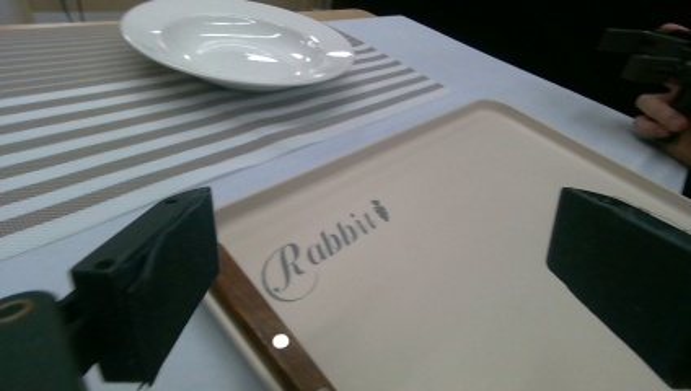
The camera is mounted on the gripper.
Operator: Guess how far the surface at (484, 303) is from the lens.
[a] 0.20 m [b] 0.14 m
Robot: [a]
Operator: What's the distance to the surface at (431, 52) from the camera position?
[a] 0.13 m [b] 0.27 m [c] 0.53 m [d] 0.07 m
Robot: [c]
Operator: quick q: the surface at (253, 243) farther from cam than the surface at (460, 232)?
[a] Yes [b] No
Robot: [b]
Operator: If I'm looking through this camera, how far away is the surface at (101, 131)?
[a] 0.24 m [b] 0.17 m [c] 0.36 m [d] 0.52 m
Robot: [a]
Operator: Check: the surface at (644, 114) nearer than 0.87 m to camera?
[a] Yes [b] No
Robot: [a]
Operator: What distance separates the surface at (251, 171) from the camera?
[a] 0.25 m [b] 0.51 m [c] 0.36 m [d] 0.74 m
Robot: [a]
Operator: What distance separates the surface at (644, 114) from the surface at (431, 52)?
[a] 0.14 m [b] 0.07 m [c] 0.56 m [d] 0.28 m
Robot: [d]
